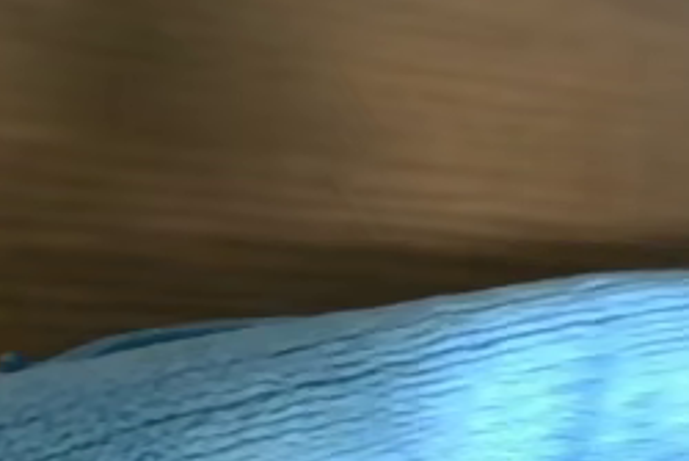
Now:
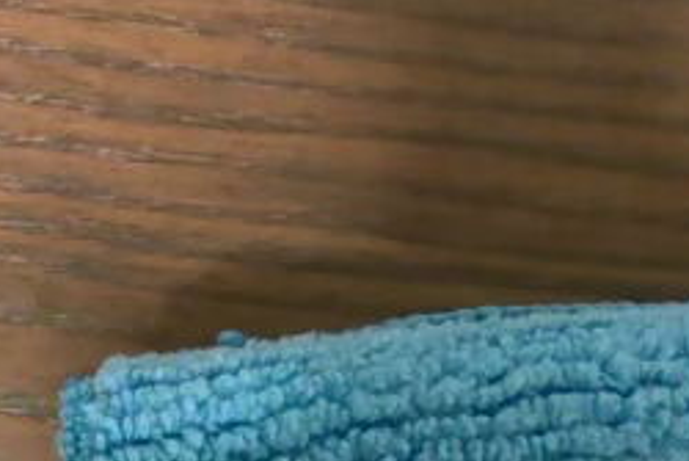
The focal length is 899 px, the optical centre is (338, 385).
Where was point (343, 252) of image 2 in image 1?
[56, 298]
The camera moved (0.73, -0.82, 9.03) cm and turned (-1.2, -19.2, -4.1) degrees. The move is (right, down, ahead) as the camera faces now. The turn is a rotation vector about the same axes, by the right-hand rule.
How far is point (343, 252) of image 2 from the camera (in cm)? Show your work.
Same point in image 1: (56, 298)
Lens distortion: small
Corrected for the turn = (56, 298) rotated by (1.2, 19.2, 4.1) degrees = (373, 275)
Shift in x = 373 - 343 = 30 px
Pixels from centre = 373 - 338 = 35 px
Depth = (focal length * move right - pixels from centre * move ahead) / shift = (899 * 0.73 - 35 * 9.03) / 30 = (656.27 - 316.05) / 30 = 340.22 / 30 = 11.3 cm
